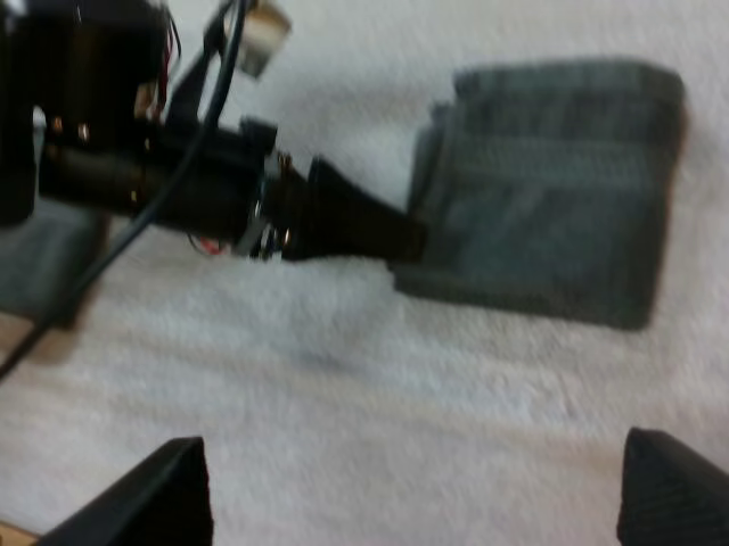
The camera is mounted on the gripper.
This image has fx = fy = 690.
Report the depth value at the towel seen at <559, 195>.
The towel seen at <559, 195> is at a depth of 38.2 cm.
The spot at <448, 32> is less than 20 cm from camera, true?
nope
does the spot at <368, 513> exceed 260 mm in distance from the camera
yep
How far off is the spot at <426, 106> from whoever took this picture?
From the lens, the spot at <426, 106> is about 42.5 cm away.
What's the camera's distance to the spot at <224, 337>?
The estimated depth of the spot at <224, 337> from the camera is 46.3 cm.
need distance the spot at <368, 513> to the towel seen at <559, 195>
The 3D distance between the spot at <368, 513> and the towel seen at <559, 195> comes to 21.0 cm.
